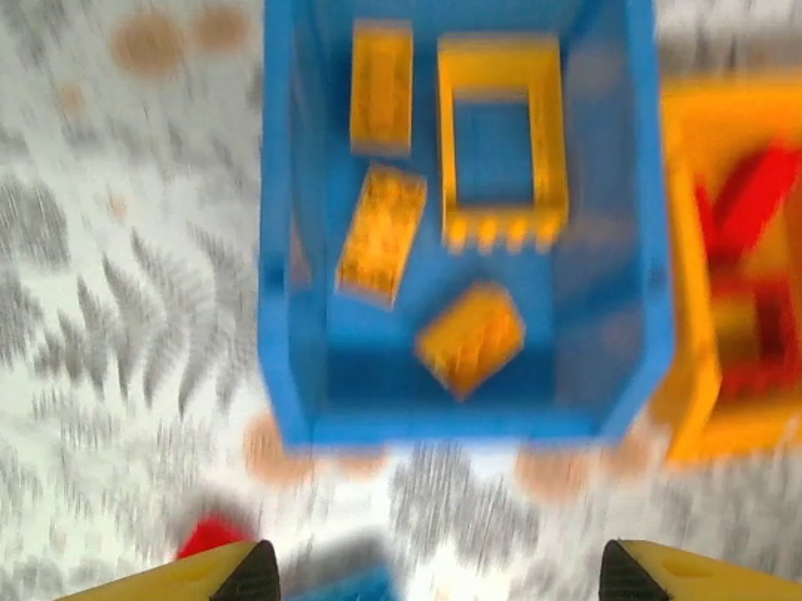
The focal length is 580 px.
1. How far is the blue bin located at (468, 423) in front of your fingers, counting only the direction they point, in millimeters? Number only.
153
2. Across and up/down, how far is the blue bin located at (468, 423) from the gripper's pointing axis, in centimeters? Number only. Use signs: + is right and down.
1.6, 6.9
